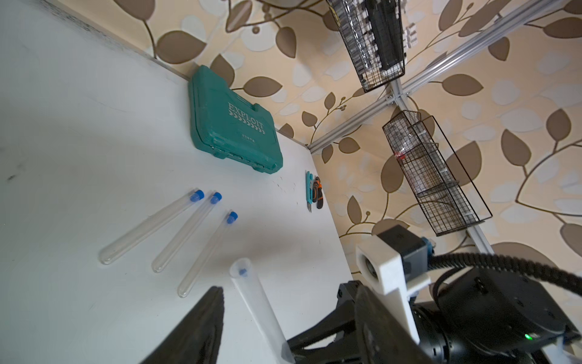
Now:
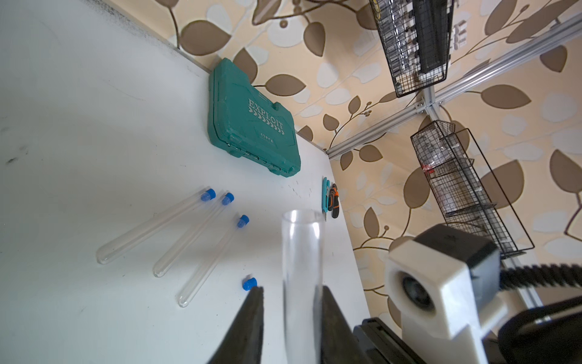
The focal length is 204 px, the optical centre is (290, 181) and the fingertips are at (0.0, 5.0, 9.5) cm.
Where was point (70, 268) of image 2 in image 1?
[76, 270]
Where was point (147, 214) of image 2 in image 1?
[141, 217]
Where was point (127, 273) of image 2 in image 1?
[129, 270]
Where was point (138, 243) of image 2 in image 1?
[136, 244]
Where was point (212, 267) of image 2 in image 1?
[207, 260]
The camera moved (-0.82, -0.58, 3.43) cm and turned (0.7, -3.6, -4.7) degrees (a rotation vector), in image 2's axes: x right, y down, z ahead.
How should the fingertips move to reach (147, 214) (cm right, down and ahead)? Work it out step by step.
In image 1: (141, 217)
Lens distortion: small, but non-square pixels can throw off triangulation
Estimated depth ≈ 26.0 cm
Right of the camera ≈ -18.3 cm
Down from the camera ≈ 4.0 cm
Offset = (right, down, depth) − fingertips = (-18.3, 4.0, 26.0) − (0.0, 5.0, 9.5) = (-18.3, -1.0, 16.5) cm
Between the fingers? no
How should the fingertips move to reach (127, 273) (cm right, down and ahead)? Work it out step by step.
In image 1: (129, 270)
Lens distortion: small
Corrected for the turn = (129, 270) rotated by (-0.7, 3.6, 4.7) degrees = (142, 256)
Disparity in y = 256 − 273 = -17 px
Pixels from centre = 256 − 181 = 75 px
Depth = (focal length × move down − pixels from centre × move ahead) ÷ disparity = (204 × (-0.58) − 75 × 3.43) ÷ (-17) = (-118.32 − 257.25) ÷ (-17) = -375.57 ÷ (-17) = 22.1 cm
Right of the camera ≈ -17.8 cm
Down from the camera ≈ 9.3 cm
Offset = (right, down, depth) − fingertips = (-17.8, 9.3, 22.1) − (0.0, 5.0, 9.5) = (-17.8, 4.3, 12.6) cm
Between the fingers? no
